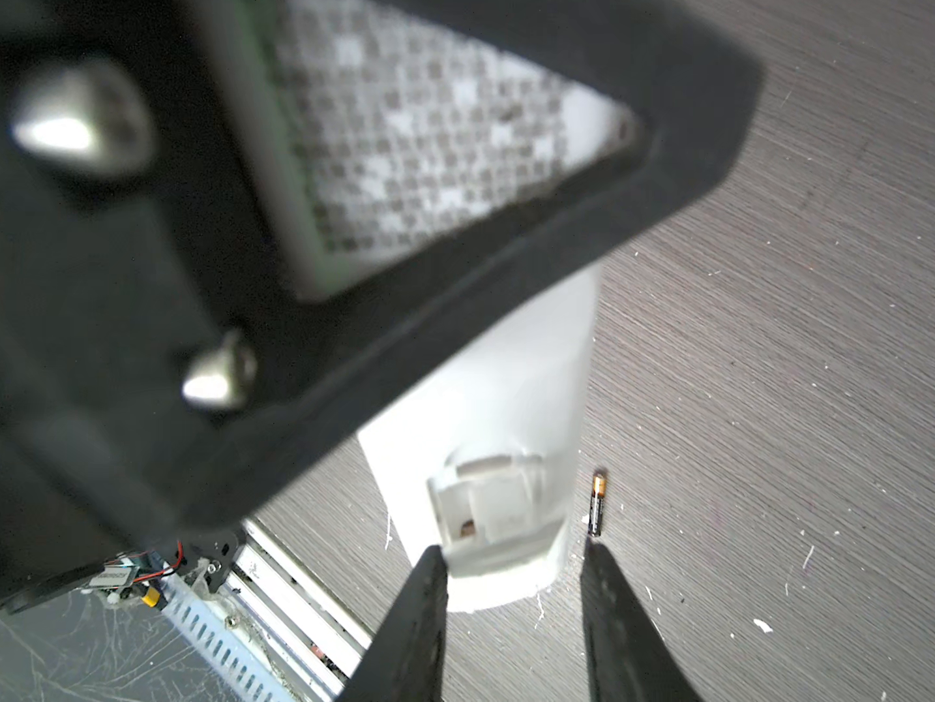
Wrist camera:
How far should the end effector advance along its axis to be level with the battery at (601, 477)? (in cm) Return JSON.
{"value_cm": 18.9}

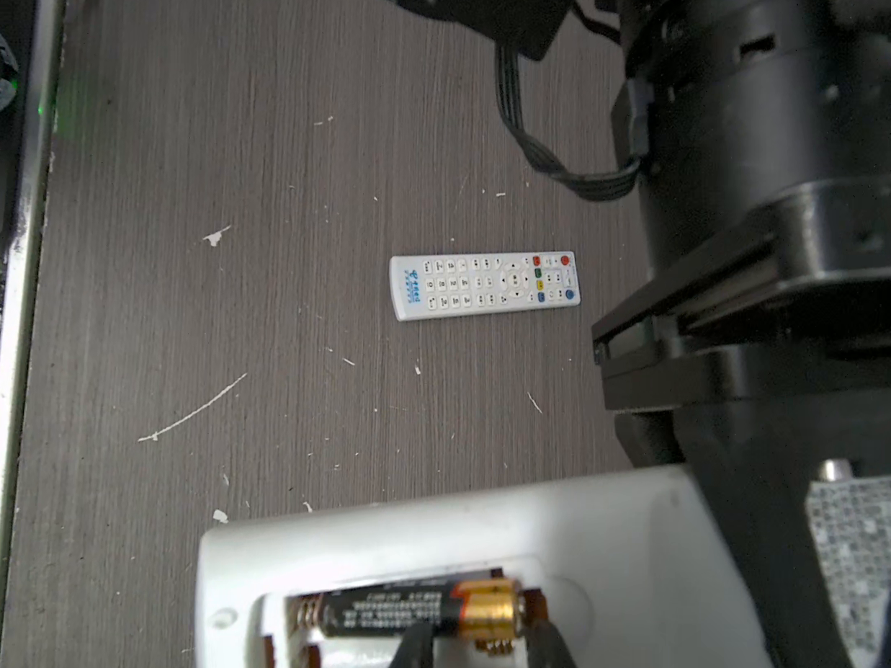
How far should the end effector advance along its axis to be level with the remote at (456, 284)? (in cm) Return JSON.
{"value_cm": 33.7}

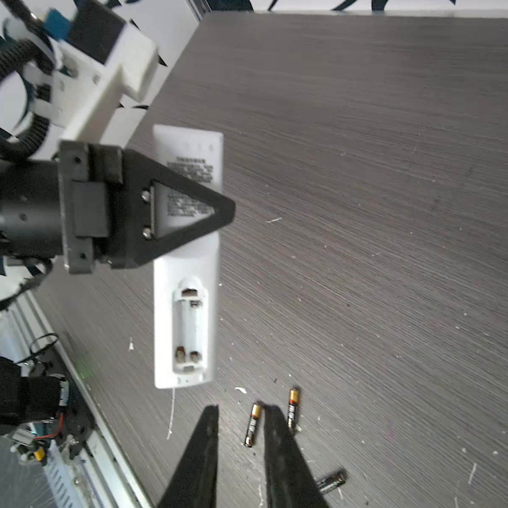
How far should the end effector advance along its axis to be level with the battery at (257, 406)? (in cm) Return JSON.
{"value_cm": 16.3}

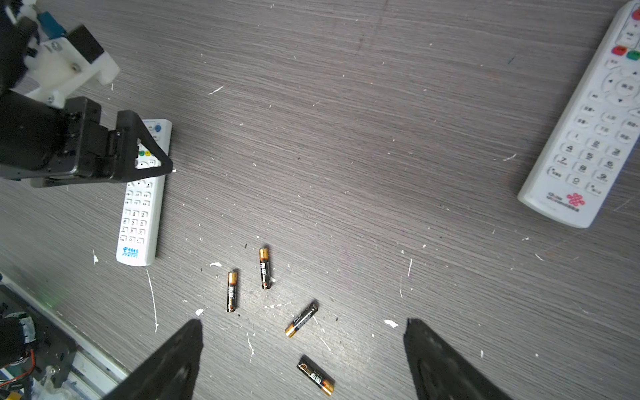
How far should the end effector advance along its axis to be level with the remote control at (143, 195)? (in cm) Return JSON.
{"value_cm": 21.8}

